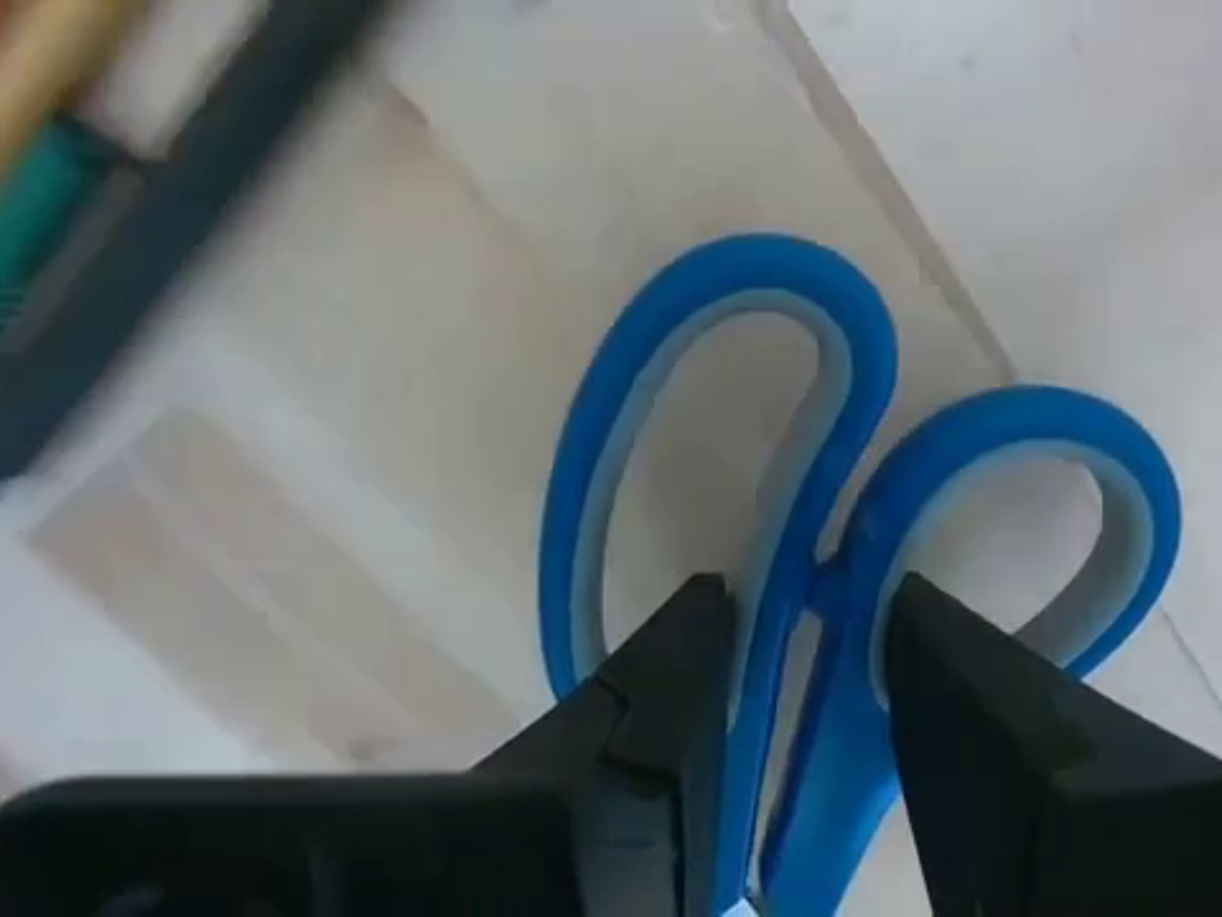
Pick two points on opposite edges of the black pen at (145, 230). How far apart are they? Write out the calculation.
Real size ≈ 1.0 cm
Edges: (122, 213), (187, 261)
Apparent size = sqrt((187 - 122)^2 + (261 - 213)^2) = 81 px
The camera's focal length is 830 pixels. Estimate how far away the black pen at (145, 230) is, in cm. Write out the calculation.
Distance from the camera = focal length * real size / apparent size = 830 * 1.0 / 81 = 10.2 cm
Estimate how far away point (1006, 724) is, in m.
0.07
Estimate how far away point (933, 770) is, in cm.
8.0
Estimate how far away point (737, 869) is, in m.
0.11
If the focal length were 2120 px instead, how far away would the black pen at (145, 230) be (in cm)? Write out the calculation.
Distance from the camera = focal length * real size / apparent size = 2120 * 1.0 / 81 = 26.2 cm
